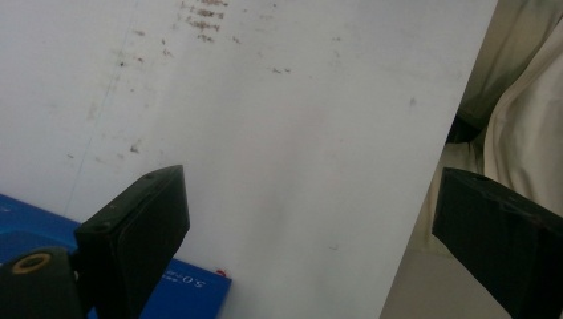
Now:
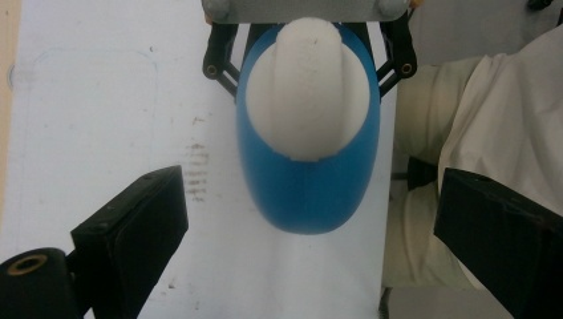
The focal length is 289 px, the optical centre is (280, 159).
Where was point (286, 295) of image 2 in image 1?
[292, 198]
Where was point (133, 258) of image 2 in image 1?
on the gripper
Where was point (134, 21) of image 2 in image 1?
out of view
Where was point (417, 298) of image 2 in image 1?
hidden
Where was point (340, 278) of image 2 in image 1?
[372, 192]
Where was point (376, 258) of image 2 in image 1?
[425, 177]
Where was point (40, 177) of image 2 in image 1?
out of view
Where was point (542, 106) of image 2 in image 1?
out of view
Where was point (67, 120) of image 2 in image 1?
out of view
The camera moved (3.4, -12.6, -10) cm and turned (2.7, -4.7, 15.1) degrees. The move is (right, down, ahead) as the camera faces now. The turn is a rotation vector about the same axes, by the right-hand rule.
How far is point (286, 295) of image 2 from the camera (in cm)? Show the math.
Match in image 1: (292, 198)
Lens distortion: small
Corrected for the turn = (292, 198) rotated by (-2.7, 4.7, -15.1) degrees = (328, 205)
Disparity in y = 205 - 295 = -90 px
Pixels from centre = 205 - 159 = 46 px
Depth = (focal length · move down - pixels from centre · move ahead) / disparity = (289 · (-12.6) - 46 · (-10)) / (-90) = (-3641.4 - (-460)) / (-90) = -3181.4 / (-90) = 35.3 cm
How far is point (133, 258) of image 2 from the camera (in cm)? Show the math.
Match in image 1: it moves with the camera, so can't triangulate
Depth ≈ 6.8 cm
